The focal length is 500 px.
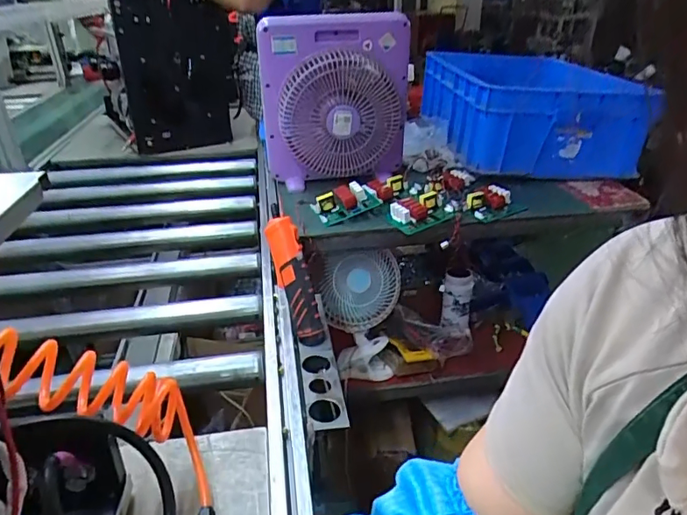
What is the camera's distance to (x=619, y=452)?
22.1 centimetres

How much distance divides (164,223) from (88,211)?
0.506 feet

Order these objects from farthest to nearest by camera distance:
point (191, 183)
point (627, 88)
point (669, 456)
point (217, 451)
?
point (191, 183), point (627, 88), point (217, 451), point (669, 456)

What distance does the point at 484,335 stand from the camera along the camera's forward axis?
1302 millimetres

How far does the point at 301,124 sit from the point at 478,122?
40.5 cm

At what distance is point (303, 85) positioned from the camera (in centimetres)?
97.5

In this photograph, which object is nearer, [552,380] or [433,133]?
[552,380]

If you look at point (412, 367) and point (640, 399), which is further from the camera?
point (412, 367)

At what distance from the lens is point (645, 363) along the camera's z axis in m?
0.218

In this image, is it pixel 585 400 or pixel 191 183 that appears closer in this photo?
pixel 585 400

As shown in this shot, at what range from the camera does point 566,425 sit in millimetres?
255

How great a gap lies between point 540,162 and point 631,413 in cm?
99.2

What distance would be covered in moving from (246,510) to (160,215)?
792 millimetres

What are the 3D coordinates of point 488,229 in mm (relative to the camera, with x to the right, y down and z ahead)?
(291, -55, 1004)

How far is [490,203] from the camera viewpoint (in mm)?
1007

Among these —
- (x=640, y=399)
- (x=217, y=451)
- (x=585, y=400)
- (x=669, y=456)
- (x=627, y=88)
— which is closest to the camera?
(x=669, y=456)

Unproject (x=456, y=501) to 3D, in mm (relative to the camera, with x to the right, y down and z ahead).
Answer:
(71, 153, 315)

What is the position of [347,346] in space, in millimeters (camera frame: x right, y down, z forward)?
(10, 216, 1214)

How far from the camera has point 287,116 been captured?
39.22 inches

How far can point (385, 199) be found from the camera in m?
1.032

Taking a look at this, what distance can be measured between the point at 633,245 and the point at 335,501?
3.931 feet

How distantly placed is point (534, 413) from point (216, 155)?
4.194 feet

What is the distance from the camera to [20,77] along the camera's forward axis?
2.064 meters
